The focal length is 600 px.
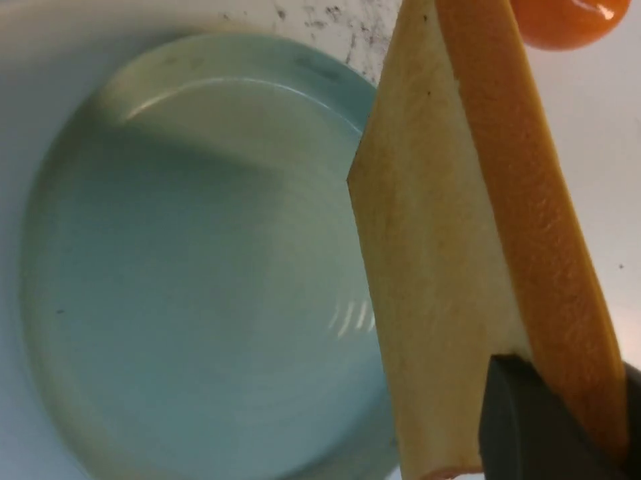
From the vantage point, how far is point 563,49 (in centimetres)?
35.0

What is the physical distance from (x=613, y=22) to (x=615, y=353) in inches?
11.96

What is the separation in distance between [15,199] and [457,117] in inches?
5.94

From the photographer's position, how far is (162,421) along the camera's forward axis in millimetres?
207

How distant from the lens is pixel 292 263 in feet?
0.813

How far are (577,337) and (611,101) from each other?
1.222ft

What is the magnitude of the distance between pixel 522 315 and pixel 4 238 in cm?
16.6

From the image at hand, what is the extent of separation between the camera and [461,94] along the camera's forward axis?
0.377ft

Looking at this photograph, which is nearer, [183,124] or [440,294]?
[440,294]

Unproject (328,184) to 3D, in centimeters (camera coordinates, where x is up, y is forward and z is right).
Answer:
(2.4, 26.4, 0.3)

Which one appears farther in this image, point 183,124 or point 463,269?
point 183,124

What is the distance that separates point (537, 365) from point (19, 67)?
0.634 feet

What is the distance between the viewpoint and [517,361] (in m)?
0.110

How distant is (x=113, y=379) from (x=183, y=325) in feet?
0.099

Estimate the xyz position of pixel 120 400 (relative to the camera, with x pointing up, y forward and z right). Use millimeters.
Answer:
(-54, 201, -67)

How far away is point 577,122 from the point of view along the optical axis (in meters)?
0.388

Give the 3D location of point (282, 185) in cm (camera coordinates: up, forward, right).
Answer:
(2.3, 25.1, -1.6)

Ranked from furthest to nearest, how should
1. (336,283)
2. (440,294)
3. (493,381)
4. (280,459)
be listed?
(336,283)
(280,459)
(440,294)
(493,381)

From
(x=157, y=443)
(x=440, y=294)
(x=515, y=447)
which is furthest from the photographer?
(x=157, y=443)

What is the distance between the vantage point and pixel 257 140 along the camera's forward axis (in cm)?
24.8

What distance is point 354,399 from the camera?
0.254 meters

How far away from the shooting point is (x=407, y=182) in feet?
0.506

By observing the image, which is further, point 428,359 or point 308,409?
point 308,409
